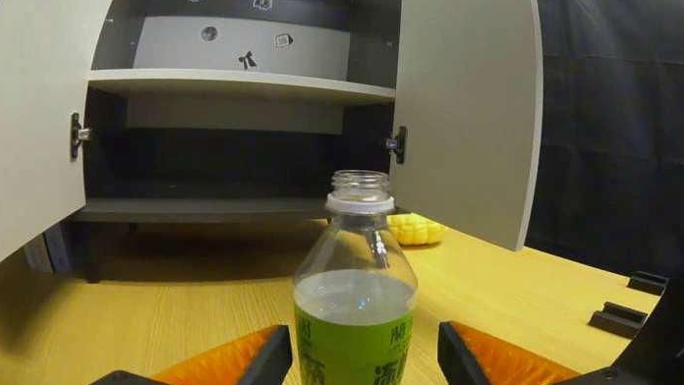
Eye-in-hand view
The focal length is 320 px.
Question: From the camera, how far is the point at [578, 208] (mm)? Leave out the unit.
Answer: 968

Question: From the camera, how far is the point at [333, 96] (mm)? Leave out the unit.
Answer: 488

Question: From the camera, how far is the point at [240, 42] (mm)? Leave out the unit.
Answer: 605

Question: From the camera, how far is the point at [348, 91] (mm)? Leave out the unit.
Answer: 430

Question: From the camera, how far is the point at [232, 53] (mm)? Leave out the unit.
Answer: 606

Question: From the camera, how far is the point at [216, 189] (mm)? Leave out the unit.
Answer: 535

